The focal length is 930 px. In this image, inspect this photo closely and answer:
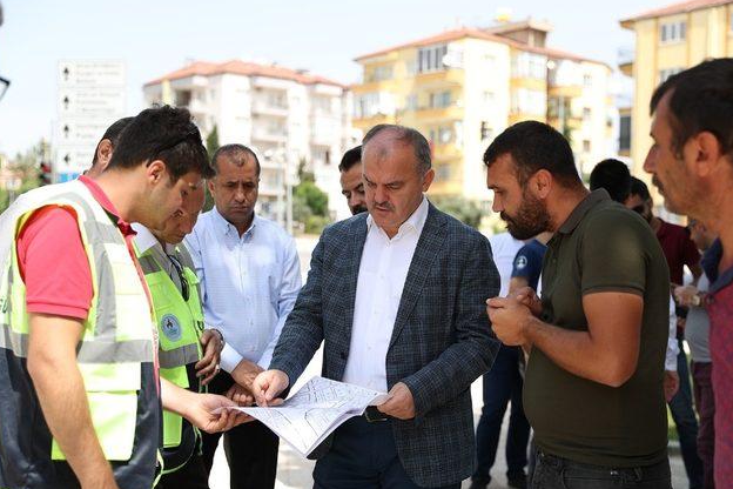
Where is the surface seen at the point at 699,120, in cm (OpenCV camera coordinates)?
(75, -28, 211)

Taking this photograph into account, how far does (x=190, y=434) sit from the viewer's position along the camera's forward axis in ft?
12.3

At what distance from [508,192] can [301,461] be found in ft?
15.2

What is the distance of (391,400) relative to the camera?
3433 mm

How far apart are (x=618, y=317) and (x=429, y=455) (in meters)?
1.14

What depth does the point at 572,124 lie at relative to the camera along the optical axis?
73256 mm

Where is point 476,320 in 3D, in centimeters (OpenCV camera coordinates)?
(44, 30, 371)

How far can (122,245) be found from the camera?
8.67 feet

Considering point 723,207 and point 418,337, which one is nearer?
point 723,207

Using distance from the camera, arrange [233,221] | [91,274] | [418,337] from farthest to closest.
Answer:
[233,221], [418,337], [91,274]

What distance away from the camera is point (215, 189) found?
531cm

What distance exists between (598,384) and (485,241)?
958mm

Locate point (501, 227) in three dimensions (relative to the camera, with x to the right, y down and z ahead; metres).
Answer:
(8.07, -1.02, 55.81)

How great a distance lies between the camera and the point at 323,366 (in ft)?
13.0

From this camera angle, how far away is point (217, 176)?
5223 millimetres

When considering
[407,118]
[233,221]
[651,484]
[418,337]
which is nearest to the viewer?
[651,484]

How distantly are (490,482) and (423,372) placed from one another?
356 centimetres

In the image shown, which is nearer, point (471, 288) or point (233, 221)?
point (471, 288)

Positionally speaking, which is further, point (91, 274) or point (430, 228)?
point (430, 228)

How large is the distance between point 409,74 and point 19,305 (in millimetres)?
68581

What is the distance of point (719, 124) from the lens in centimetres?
208

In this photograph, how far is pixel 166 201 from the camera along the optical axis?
2.83 metres

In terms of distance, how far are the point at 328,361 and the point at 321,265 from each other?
0.44 meters
